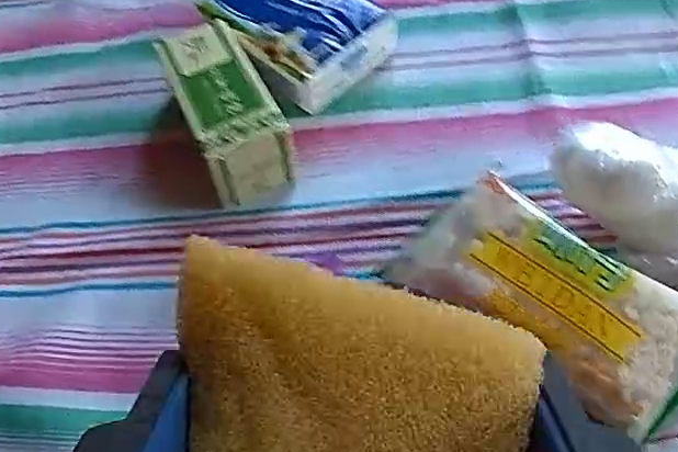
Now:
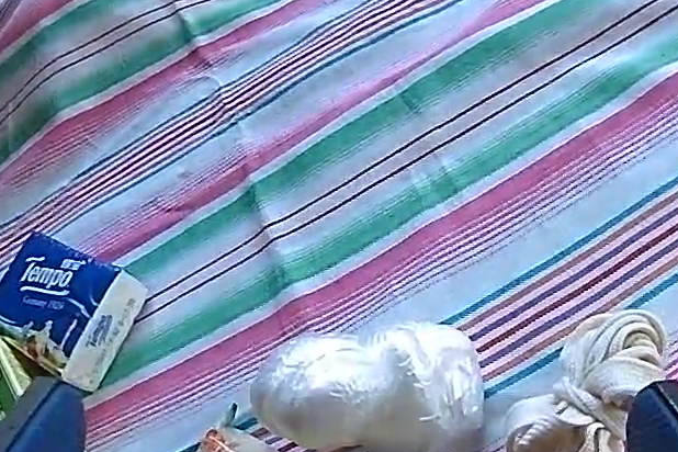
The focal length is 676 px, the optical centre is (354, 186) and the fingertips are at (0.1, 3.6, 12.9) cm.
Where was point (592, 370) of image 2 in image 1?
out of view
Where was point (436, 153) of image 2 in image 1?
out of view
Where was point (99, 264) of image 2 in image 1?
[363, 2]
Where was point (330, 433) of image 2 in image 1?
[622, 206]
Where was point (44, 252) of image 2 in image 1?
out of view
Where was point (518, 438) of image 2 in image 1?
out of view
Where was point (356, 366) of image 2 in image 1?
[658, 159]
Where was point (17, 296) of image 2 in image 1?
out of view
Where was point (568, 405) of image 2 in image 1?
out of view
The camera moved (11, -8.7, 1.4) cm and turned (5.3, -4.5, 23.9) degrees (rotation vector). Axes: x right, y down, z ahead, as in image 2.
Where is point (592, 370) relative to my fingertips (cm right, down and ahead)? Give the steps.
Same point in image 1: out of view, so can't triangulate
Depth ≈ 17.1 cm
Right of the camera ≈ 6.5 cm
Down from the camera ≈ 5.0 cm
From the fingertips = (right, down, depth) - fingertips = (6.5, 5.0, 17.1) - (0.1, 3.6, 12.9) = (6.4, 1.4, 4.2) cm
Would the fingertips close on that exact spot? no
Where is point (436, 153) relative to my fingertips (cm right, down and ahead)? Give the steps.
Same point in image 1: out of view, so can't triangulate
Depth ≈ 27.0 cm
Right of the camera = (x - centre x) * depth / focal length = (436 - 354) * 27.0 / 676 = 3.3 cm
Down from the camera = (y - centre y) * depth / focal length = (153 - 186) * 27.0 / 676 = -1.3 cm
From the fingertips = (right, down, depth) - fingertips = (3.3, -1.3, 27.0) - (0.1, 3.6, 12.9) = (3.2, -4.9, 14.1) cm
Would the fingertips close on that exact spot? no
